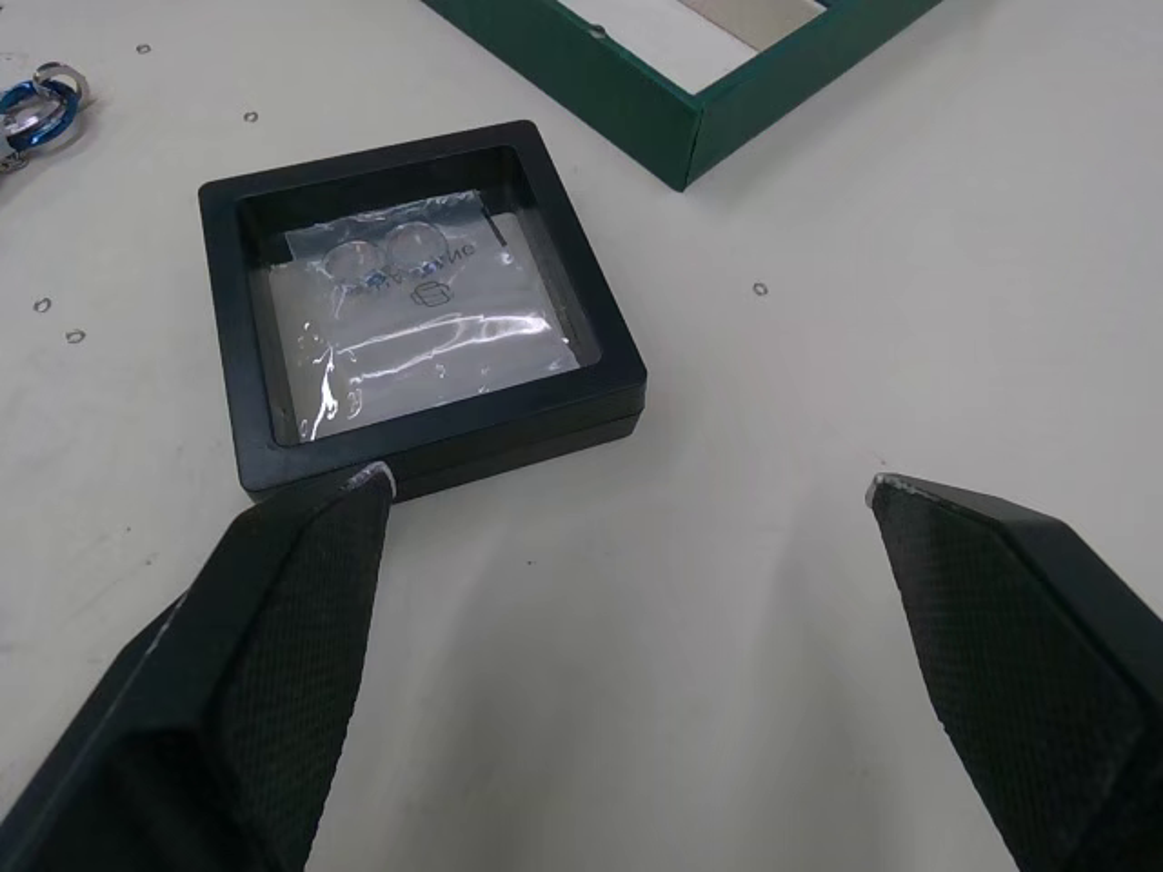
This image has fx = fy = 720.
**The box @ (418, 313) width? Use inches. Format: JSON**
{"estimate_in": 2.7}

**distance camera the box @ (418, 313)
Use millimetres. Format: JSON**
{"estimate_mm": 140}

